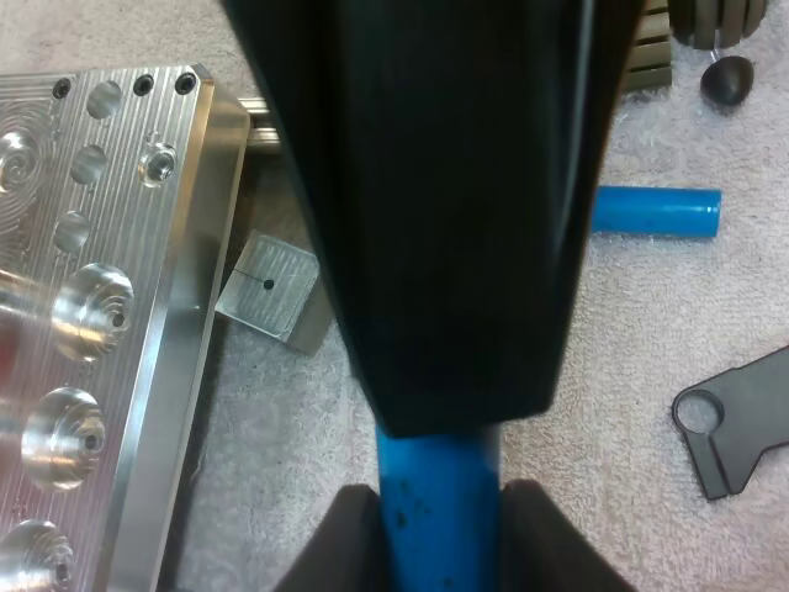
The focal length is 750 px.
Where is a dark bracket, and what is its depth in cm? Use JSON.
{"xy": [748, 395], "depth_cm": 26.3}
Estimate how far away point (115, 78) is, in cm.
33.5
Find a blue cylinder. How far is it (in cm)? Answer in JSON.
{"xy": [631, 210], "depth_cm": 29.0}
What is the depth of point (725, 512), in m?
0.268
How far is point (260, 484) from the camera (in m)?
0.329
